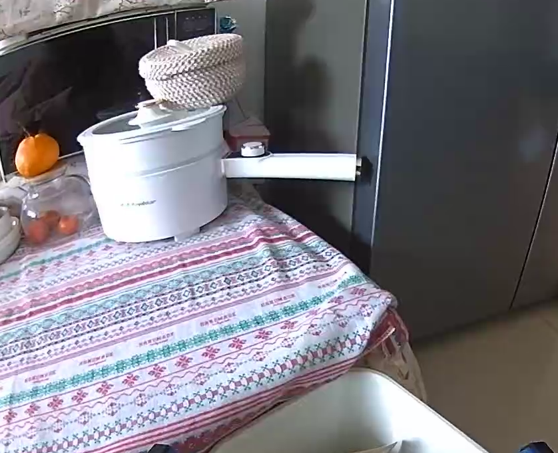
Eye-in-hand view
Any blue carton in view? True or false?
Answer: False.
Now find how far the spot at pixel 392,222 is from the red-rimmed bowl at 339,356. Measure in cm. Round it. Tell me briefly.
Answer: This photo doesn't show any red-rimmed bowl.
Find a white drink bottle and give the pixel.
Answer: I don't see the white drink bottle anywhere in the frame.
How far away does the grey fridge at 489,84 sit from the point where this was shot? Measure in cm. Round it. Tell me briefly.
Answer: That's 58 cm.
